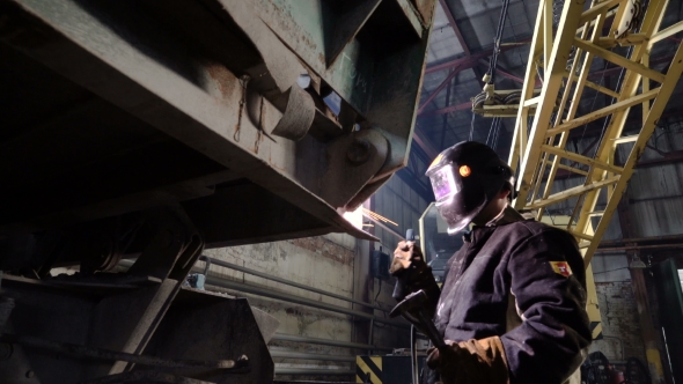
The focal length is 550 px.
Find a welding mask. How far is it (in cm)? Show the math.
Location: (467, 182)
Edges: (443, 219), (489, 147)
Apparent size = √((489 - 443)² + (219 - 147)²) = 85 px
Physical size ≈ 28.6 cm
Distance = focal length × physical size / apparent size = 550 × 28.6 / 85 = 185.1 cm
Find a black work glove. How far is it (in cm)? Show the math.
Location: (413, 275)
Edges: (398, 243), (433, 316)
Apparent size = √((433 - 398)² + (316 - 243)²) = 81 px
Physical size ≈ 28.4 cm
Distance = focal length × physical size / apparent size = 550 × 28.4 / 81 = 192.8 cm
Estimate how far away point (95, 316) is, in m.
1.723
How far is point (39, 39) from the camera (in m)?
1.205
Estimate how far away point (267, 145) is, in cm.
143.8
